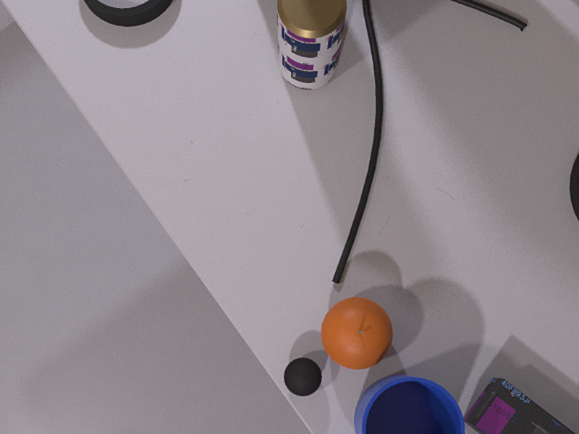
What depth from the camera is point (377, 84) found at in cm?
75.8

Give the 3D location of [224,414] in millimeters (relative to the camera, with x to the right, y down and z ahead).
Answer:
(-100, 306, 1306)

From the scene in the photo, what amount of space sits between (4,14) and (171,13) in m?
0.75

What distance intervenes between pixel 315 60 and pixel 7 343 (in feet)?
2.80

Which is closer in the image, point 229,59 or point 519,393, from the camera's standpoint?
point 519,393

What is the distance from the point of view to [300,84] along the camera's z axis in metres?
0.75

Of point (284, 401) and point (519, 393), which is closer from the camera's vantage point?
point (519, 393)

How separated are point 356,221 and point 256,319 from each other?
0.12m

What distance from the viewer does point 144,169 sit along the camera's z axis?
0.75m

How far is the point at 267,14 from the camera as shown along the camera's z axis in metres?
0.78

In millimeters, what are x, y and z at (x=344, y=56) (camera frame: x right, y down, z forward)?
(50, -146, 769)

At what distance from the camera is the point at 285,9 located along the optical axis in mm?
634

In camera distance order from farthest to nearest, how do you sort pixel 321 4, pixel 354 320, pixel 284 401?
pixel 284 401 → pixel 354 320 → pixel 321 4

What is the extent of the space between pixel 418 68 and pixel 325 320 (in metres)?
0.25

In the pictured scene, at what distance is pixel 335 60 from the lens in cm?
71.8

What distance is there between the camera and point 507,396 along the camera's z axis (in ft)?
2.24

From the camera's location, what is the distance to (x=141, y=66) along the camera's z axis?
2.516 feet
